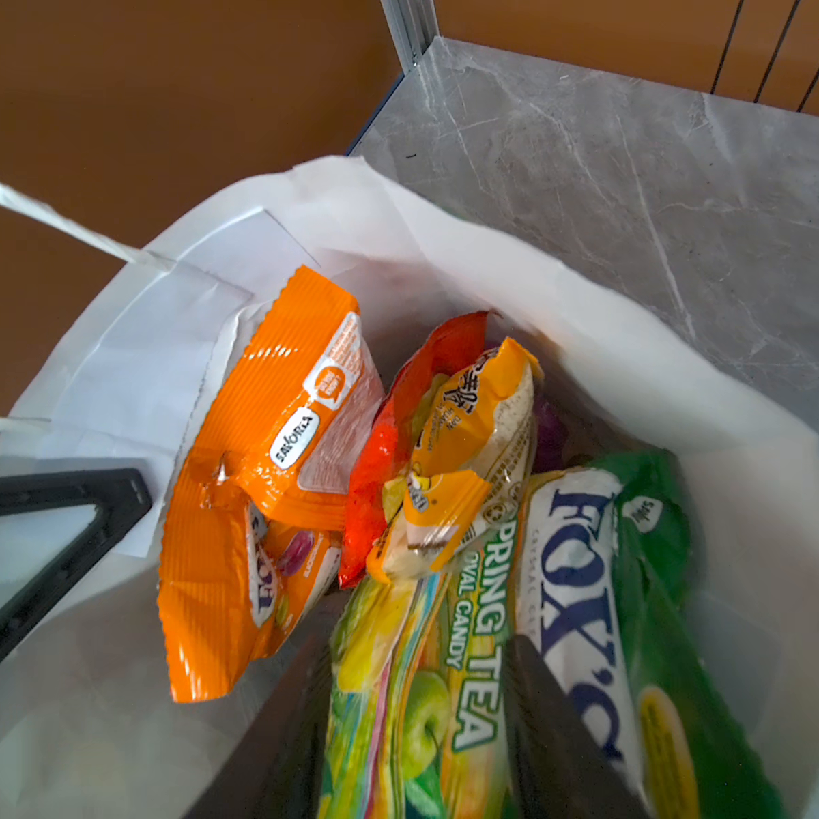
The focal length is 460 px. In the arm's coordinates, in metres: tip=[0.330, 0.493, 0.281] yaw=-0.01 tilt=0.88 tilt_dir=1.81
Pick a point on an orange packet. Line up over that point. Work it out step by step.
Orange packet: at (265, 426)
Spot straight below the gripper: (457, 646)
Offset right in the picture ≈ -0.060 m
Offset up in the picture ≈ 0.060 m
Picture right, in the arm's axes = (cos(yaw), sin(yaw)) = (cos(-0.01), sin(-0.01)) = (1.000, -0.010)
Picture up, in the arm's axes = (-sin(yaw), cos(yaw)) = (0.010, 1.000)
Move = offset right × picture right + offset up × picture up = -0.060 × (1.000, -0.010) + 0.060 × (0.010, 1.000) = (-0.059, 0.061) m
New position = tip + move = (0.330, 0.493) + (-0.059, 0.061) = (0.271, 0.554) m
Distance to move = √((-0.059)² + 0.061²) = 0.085 m
Lined up already (within 0.02 m)? 0.085 ≥ 0.02, so no
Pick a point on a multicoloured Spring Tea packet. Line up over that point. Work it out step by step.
Multicoloured Spring Tea packet: at (414, 708)
Spot straight below the gripper: (457, 646)
Offset right in the picture ≈ -0.012 m
Offset up in the picture ≈ -0.015 m
Picture right, in the arm's axes = (cos(yaw), sin(yaw)) = (cos(-0.01), sin(-0.01)) = (1.000, -0.010)
Picture up, in the arm's axes = (-sin(yaw), cos(yaw)) = (0.010, 1.000)
Move = offset right × picture right + offset up × picture up = -0.012 × (1.000, -0.010) + (-0.015) × (0.010, 1.000) = (-0.012, -0.015) m
New position = tip + move = (0.330, 0.493) + (-0.012, -0.015) = (0.318, 0.478) m
Distance to move = √((-0.012)² + (-0.015)²) = 0.019 m
Lined up already (within 0.02 m)? 0.019 < 0.02, so yes
